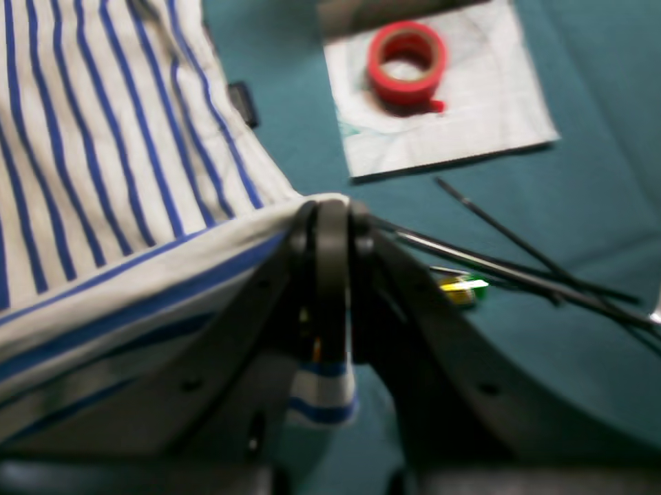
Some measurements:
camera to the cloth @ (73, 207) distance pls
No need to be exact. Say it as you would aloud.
Two hundred twenty-seven millimetres
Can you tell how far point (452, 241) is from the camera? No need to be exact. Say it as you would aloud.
Two hundred nine millimetres
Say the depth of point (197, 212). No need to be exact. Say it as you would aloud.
Two hundred nineteen millimetres
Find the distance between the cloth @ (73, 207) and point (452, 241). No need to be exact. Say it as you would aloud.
Two hundred twenty-two millimetres
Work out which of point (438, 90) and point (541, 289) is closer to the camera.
Point (541, 289)
